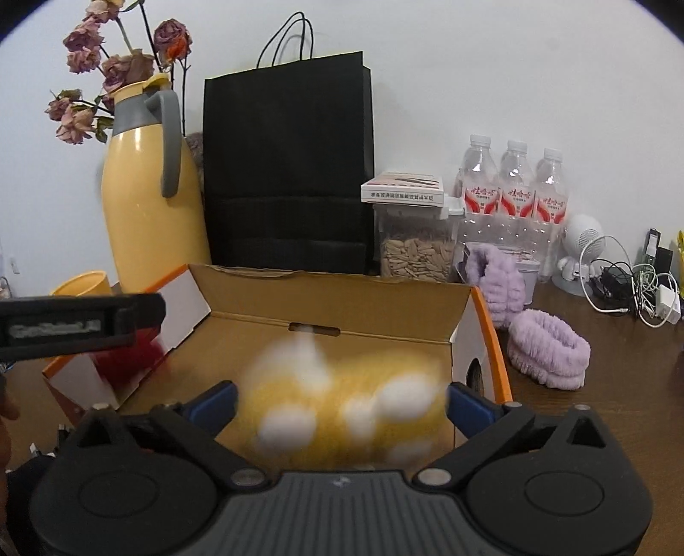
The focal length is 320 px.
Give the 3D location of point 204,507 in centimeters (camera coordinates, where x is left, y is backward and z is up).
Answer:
(2.4, -4.4, -3.4)

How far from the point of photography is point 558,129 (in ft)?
1.22

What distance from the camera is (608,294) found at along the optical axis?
16.04 inches

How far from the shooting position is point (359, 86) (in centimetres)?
31.9

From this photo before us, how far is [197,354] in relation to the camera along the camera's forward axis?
0.31 metres

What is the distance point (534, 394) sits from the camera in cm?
24.9

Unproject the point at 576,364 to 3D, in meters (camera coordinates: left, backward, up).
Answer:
(-0.210, -0.226, -0.050)

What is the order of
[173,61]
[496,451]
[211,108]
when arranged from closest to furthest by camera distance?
1. [496,451]
2. [173,61]
3. [211,108]

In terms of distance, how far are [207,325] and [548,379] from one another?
1.224ft

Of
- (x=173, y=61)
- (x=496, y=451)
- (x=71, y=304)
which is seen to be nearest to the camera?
(x=496, y=451)

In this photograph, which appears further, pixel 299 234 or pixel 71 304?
pixel 299 234

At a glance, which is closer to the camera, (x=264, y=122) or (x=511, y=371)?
(x=511, y=371)

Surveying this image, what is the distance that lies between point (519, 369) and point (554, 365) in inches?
1.72

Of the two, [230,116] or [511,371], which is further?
[230,116]

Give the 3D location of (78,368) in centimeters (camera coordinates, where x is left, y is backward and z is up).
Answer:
(22.3, -19.5, -5.1)

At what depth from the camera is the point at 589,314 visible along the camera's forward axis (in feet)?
1.23

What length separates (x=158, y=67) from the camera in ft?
0.96

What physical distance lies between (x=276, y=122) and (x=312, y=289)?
0.25 meters

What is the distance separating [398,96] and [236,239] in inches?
13.47

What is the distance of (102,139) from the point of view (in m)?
0.36

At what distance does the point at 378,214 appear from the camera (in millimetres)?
394

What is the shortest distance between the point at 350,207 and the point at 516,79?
1.166ft

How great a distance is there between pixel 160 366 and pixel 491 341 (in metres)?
0.31
